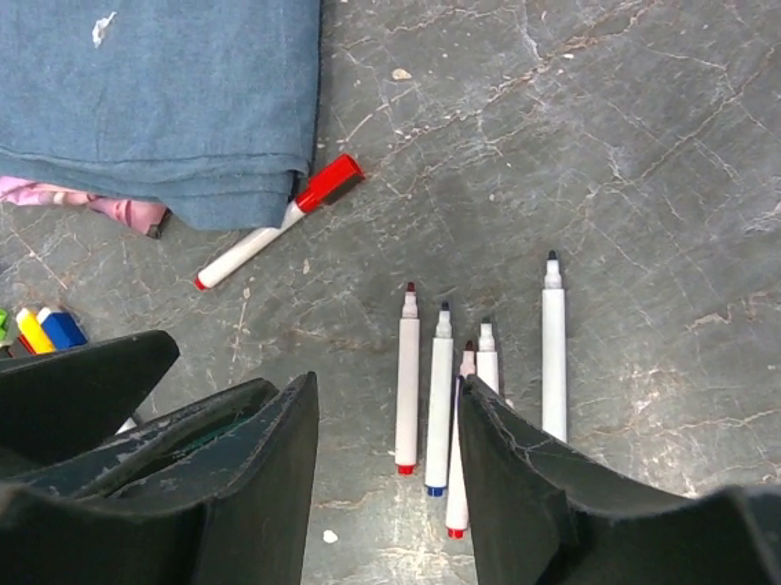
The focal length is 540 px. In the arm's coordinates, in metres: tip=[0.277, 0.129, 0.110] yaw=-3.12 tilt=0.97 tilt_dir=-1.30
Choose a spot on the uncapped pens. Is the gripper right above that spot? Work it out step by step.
Uncapped pens: pixel (438, 399)
Where the gripper would land: (463, 377)
Gap right in the picture ~ -0.010 m
Gap up in the picture ~ -0.010 m
Picture right, in the arm's axes = (cos(yaw), sin(yaw)) = (cos(-3.12), sin(-3.12)) = (-1.000, -0.022)
Picture up, in the arm's axes = (-sin(yaw), cos(yaw)) = (0.022, -1.000)
Move = gap right * picture right + gap up * picture up = -0.010 * (-1.000, -0.022) + (-0.010) * (0.022, -1.000) = (0.010, 0.010) m
New position = tip + move = (0.277, 0.129) + (0.010, 0.010) = (0.287, 0.139) m
Length of the move = sqrt(0.010**2 + 0.010**2) = 0.014 m
Lined up (within 0.02 m)? 0.014 < 0.02, so yes
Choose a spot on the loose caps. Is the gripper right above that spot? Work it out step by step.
Loose caps: pixel (35, 332)
Where the gripper would land: (463, 377)
Gap right in the picture ~ -0.250 m
Gap up in the picture ~ 0.023 m
Picture right, in the arm's axes = (cos(yaw), sin(yaw)) = (cos(-3.12), sin(-3.12)) = (-1.000, -0.022)
Picture up, in the arm's axes = (-sin(yaw), cos(yaw)) = (0.022, -1.000)
Move = gap right * picture right + gap up * picture up = -0.250 * (-1.000, -0.022) + 0.023 * (0.022, -1.000) = (0.251, -0.018) m
New position = tip + move = (0.277, 0.129) + (0.251, -0.018) = (0.528, 0.111) m
Length of the move = sqrt(0.251**2 + (-0.018)**2) = 0.252 m
Lined up (within 0.02 m)? 0.252 >= 0.02, so no
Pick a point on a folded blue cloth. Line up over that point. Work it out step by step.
Folded blue cloth: pixel (146, 97)
Where the gripper would land: (463, 377)
Gap right in the picture ~ -0.142 m
Gap up in the picture ~ 0.132 m
Picture right, in the arm's axes = (cos(yaw), sin(yaw)) = (cos(-3.12), sin(-3.12)) = (-1.000, -0.022)
Picture up, in the arm's axes = (-sin(yaw), cos(yaw)) = (0.022, -1.000)
Move = gap right * picture right + gap up * picture up = -0.142 * (-1.000, -0.022) + 0.132 * (0.022, -1.000) = (0.145, -0.129) m
New position = tip + move = (0.277, 0.129) + (0.145, -0.129) = (0.422, 0.000) m
Length of the move = sqrt(0.145**2 + (-0.129)**2) = 0.194 m
Lined up to begin with (within 0.02 m)? 0.194 >= 0.02, so no
